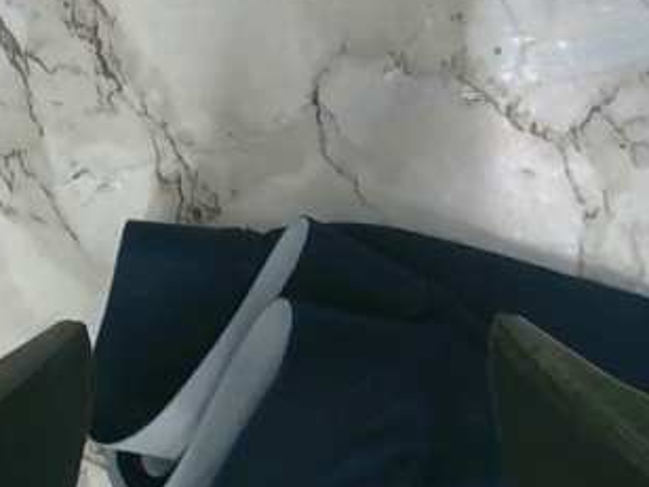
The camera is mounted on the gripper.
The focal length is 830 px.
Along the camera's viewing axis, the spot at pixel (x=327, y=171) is 20 cm out.
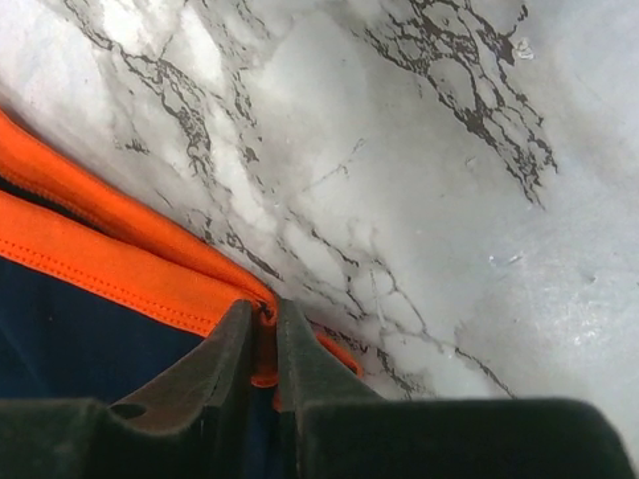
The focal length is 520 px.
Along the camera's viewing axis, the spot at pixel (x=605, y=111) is 13 cm out.
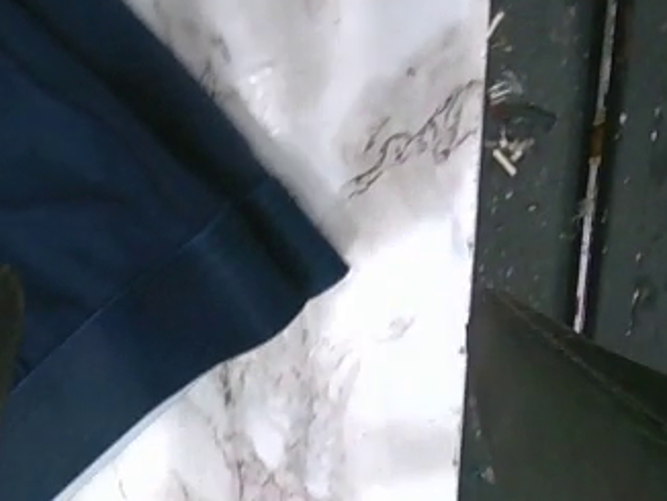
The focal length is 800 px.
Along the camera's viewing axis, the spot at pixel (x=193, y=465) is 24 cm out.
